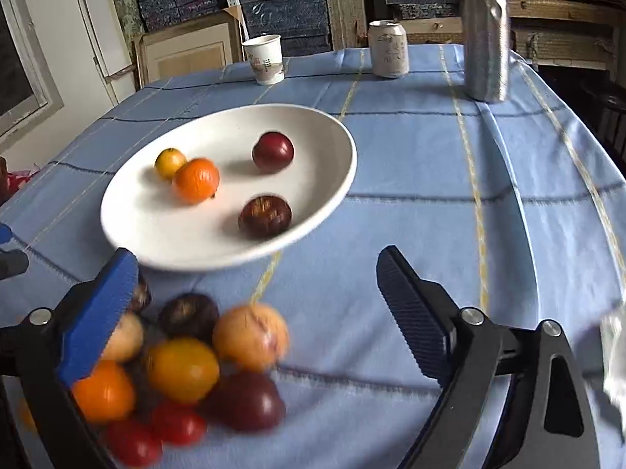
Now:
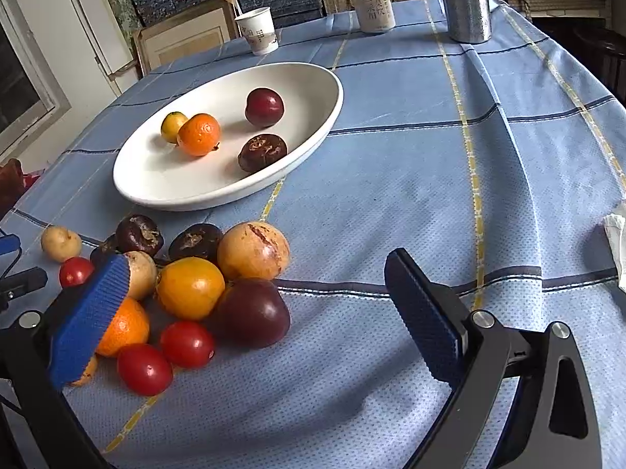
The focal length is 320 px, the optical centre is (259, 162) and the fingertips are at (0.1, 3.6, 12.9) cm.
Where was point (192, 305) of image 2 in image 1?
[184, 389]
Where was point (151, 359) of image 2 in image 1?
[140, 437]
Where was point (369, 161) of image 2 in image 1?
[378, 236]
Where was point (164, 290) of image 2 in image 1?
[153, 369]
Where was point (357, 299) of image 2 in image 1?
[354, 395]
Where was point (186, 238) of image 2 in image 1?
[178, 308]
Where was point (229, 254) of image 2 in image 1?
[226, 343]
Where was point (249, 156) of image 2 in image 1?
[250, 220]
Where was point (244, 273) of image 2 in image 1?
[241, 360]
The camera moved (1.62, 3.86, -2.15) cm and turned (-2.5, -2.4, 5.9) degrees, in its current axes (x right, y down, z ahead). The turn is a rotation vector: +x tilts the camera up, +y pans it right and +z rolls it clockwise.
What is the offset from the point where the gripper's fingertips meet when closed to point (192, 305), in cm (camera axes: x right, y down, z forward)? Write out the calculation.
Match in image 1: (184, 389)
Lens distortion: too large to triangulate
Depth by eye ≈ 15.8 cm
Right of the camera ≈ -3.6 cm
Down from the camera ≈ 7.7 cm
From the fingertips = (right, down, depth) − fingertips = (-3.6, 7.7, 15.8) − (0.1, 3.6, 12.9) = (-3.7, 4.1, 2.9) cm
Between the fingers? no
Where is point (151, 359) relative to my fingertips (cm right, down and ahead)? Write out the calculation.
Match in image 1: (140, 437)
Lens distortion: too large to triangulate
Depth by eye ≈ 14.1 cm
Right of the camera ≈ -5.8 cm
Down from the camera ≈ 10.6 cm
From the fingertips = (right, down, depth) − fingertips = (-5.8, 10.6, 14.1) − (0.1, 3.6, 12.9) = (-5.9, 7.0, 1.2) cm
Between the fingers? no
